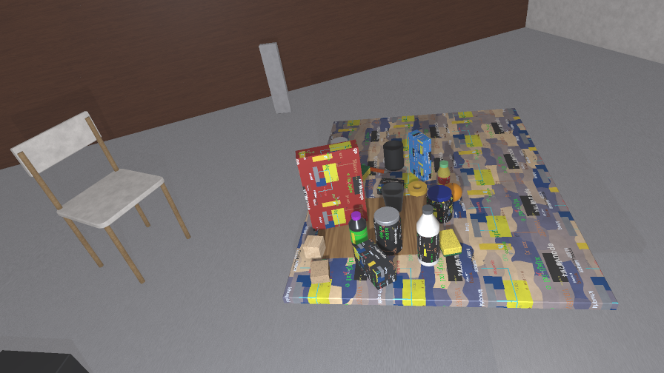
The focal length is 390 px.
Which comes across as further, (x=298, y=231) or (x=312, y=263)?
(x=298, y=231)

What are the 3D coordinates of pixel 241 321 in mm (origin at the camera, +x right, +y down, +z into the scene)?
(-440, 660, 1908)

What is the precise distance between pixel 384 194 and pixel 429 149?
0.267 metres

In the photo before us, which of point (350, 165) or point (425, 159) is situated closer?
point (350, 165)

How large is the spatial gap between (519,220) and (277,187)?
1.827 m

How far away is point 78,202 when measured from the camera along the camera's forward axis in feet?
7.089

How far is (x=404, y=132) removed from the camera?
1863 mm

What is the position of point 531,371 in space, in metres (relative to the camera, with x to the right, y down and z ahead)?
(0.772, 0.717, 1.510)

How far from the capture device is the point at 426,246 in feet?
3.709

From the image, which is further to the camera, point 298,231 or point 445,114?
point 298,231

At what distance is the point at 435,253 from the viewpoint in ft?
3.776

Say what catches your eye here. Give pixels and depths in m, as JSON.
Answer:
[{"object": "mug", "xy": [393, 156], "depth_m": 1.573}, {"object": "sponge", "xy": [449, 243], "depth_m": 1.200}, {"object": "box", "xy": [332, 183], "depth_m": 1.278}]

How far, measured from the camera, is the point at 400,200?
1.360 meters

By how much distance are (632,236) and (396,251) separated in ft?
4.927

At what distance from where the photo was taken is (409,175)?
157.1 cm

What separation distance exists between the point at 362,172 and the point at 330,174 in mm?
353

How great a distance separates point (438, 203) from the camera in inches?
49.81

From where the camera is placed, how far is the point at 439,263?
118.4cm
